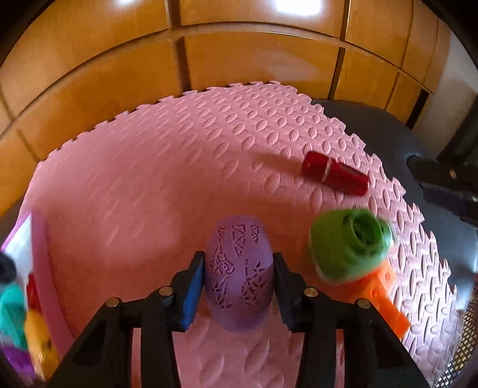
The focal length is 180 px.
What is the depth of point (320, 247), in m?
0.102
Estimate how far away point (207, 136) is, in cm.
20.4
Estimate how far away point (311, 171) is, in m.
0.159
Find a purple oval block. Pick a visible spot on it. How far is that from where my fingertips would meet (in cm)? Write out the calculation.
Where the fingertips would meet: at (237, 255), depth ~ 13.1 cm
Purple oval block: at (239, 264), depth ~ 9.3 cm
Forward = object depth - fingertip depth = 9.3 - 13.1 = -3.8 cm
Right of the fingertips ~ 0.1 cm
Down from the fingertips ~ -0.5 cm
Total distance = sqrt(forward**2 + right**2 + down**2) = sqrt((-3.8)**2 + 0.1**2 + (-0.5)**2) = 3.8 cm
